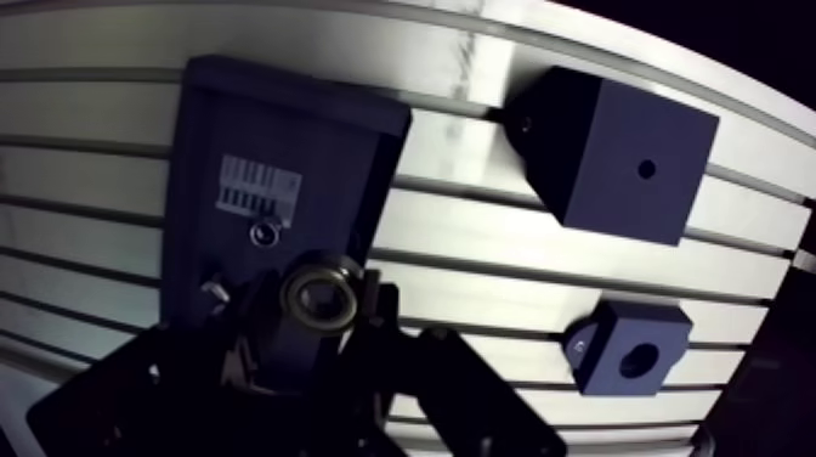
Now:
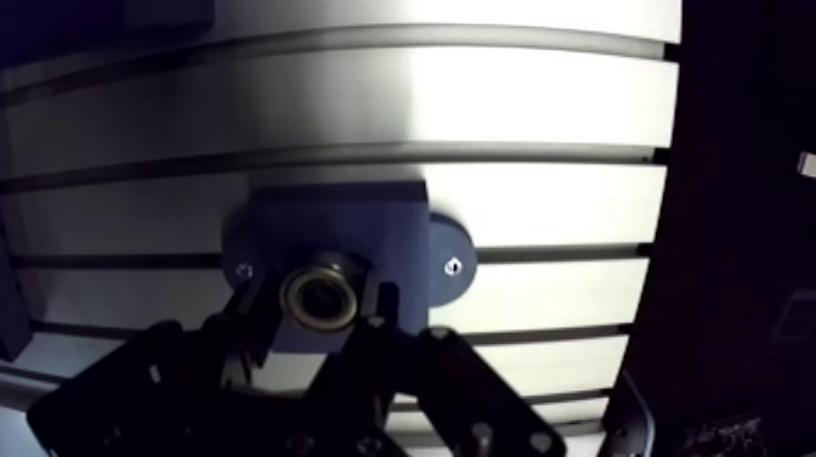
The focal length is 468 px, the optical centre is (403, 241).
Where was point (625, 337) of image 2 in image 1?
[720, 391]
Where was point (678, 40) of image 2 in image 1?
[794, 249]
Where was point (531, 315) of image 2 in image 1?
[688, 377]
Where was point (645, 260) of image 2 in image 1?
[743, 352]
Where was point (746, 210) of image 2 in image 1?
hidden
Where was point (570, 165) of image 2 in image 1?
[734, 305]
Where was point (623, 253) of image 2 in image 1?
[734, 347]
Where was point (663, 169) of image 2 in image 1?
[766, 309]
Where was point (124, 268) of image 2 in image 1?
[477, 334]
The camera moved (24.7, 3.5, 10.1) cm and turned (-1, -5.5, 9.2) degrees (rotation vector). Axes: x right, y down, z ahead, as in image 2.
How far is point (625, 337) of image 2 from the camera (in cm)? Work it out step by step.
Match in image 1: (720, 391)
Lens distortion: too large to triangulate
Depth ≈ 24.1 cm
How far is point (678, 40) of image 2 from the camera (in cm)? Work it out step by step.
Match in image 1: (794, 249)
Lens distortion: too large to triangulate
Depth ≈ 17.0 cm
